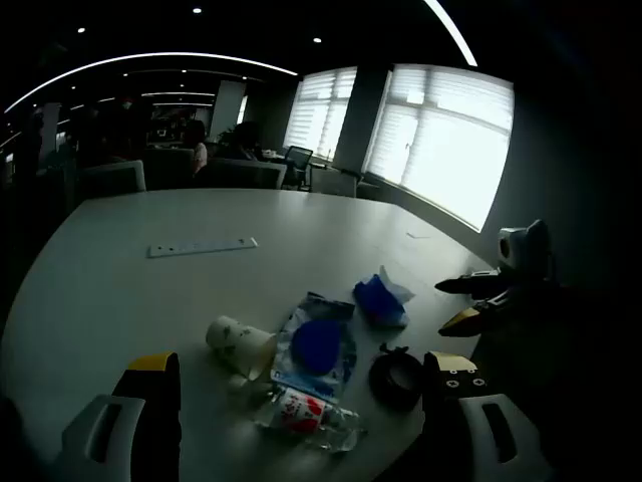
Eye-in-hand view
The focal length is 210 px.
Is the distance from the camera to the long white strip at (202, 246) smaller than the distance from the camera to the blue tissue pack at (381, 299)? No
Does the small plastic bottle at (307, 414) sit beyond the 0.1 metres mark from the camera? Yes
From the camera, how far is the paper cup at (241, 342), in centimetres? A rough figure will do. Roughly 25 centimetres
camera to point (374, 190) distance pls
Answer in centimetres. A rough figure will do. Roughly 257 centimetres
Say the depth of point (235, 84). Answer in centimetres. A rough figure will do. Roughly 380 centimetres
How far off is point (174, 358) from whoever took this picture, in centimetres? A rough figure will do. Roughly 9 centimetres
